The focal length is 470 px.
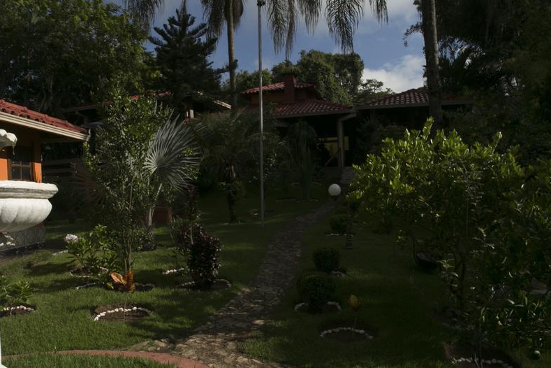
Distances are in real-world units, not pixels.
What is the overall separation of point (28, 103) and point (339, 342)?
69.7 feet

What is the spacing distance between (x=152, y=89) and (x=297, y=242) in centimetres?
1238

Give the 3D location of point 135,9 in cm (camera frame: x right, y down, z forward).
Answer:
(-504, -620, 1677)

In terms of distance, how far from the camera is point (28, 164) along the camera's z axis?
11268mm

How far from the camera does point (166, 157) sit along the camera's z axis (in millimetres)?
8453

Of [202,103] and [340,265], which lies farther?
[202,103]

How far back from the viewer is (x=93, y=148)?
572 inches

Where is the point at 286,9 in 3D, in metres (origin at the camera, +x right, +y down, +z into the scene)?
(0.37, -6.41, 17.69)

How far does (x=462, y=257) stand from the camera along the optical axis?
5.33m

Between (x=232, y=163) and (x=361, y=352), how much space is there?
10540mm

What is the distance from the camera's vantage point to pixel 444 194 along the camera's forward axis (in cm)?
522

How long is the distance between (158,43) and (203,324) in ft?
54.0

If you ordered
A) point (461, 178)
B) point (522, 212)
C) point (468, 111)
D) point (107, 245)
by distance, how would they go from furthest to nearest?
point (468, 111) > point (107, 245) > point (461, 178) > point (522, 212)

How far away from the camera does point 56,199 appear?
17367 millimetres

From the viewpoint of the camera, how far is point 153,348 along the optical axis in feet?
16.0

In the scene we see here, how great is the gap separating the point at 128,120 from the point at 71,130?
15.3 ft

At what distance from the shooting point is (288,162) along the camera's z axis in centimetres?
1761

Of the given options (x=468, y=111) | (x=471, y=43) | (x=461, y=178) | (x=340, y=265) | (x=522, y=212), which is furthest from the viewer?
(x=471, y=43)

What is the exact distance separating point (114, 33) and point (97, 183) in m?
15.7

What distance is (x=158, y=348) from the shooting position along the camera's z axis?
16.0 feet

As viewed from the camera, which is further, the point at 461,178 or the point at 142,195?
the point at 142,195

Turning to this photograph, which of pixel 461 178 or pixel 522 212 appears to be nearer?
pixel 522 212

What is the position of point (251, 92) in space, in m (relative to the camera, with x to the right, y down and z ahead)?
(-1.43, -5.16, 26.73)
